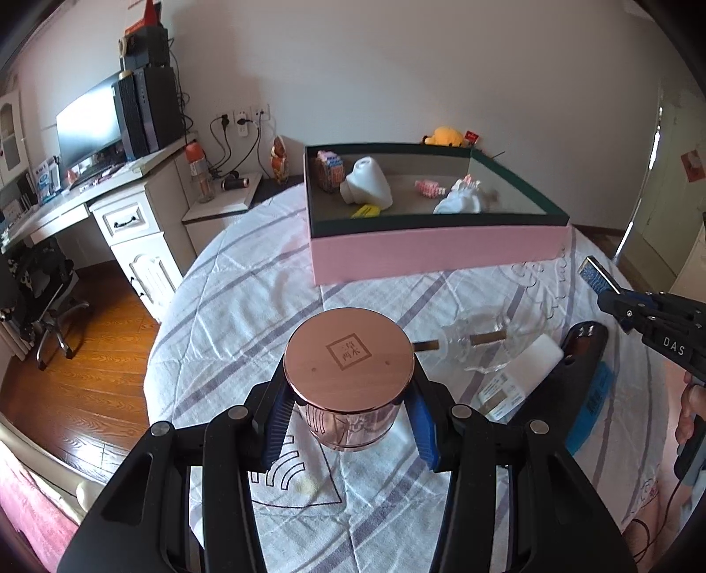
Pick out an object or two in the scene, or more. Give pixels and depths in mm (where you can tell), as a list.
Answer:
- black case [569,366]: 134 mm
- copper lid [349,357]: 93 mm
- white charger [521,375]: 122 mm
- open pink box [437,251]: 224 mm
- clear glass bottle [481,348]

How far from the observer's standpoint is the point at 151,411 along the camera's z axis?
14.2cm

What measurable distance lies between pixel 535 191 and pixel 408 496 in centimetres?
34.8

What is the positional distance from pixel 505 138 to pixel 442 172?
4.264ft

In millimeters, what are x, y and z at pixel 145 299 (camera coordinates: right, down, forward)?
(-908, 39, 982)

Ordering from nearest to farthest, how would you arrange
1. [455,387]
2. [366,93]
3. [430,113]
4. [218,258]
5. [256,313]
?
1. [455,387]
2. [256,313]
3. [218,258]
4. [366,93]
5. [430,113]

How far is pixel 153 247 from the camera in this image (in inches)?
32.37

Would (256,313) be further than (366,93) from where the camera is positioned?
No

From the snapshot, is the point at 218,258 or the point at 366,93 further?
the point at 366,93

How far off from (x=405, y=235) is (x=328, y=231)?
0.06 m

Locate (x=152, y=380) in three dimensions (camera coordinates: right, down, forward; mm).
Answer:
(-147, 68, 159)

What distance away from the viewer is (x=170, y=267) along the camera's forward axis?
2.953 ft

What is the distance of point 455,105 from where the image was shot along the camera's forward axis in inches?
42.32

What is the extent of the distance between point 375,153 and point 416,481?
1.328 ft

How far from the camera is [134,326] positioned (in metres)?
1.08

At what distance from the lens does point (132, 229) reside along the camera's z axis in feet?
2.45

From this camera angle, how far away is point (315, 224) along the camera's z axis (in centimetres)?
19.4

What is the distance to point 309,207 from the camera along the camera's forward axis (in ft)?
0.70
